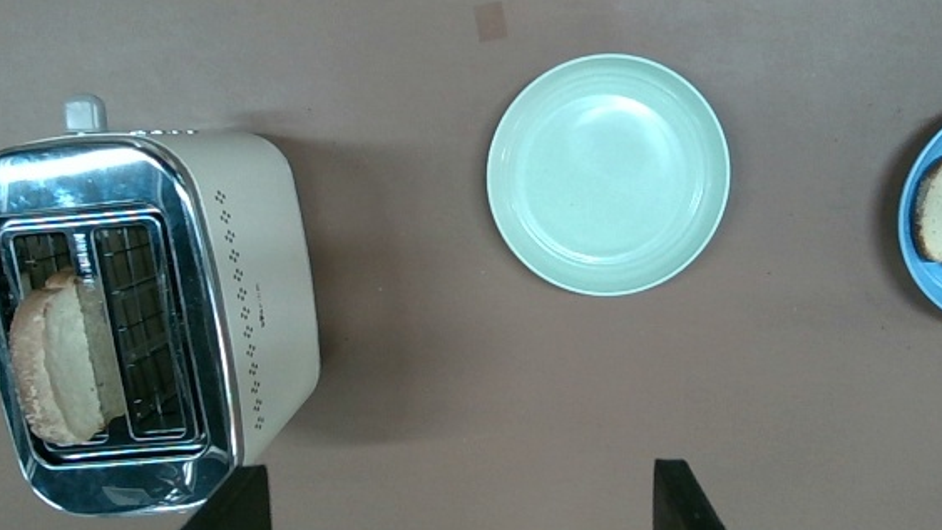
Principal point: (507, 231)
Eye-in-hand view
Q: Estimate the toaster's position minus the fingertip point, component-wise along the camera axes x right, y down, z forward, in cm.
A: (-18.9, -6.7, 22.4)
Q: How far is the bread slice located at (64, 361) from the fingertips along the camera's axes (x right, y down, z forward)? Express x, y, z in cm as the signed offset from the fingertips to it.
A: (-25.0, 1.5, 21.4)
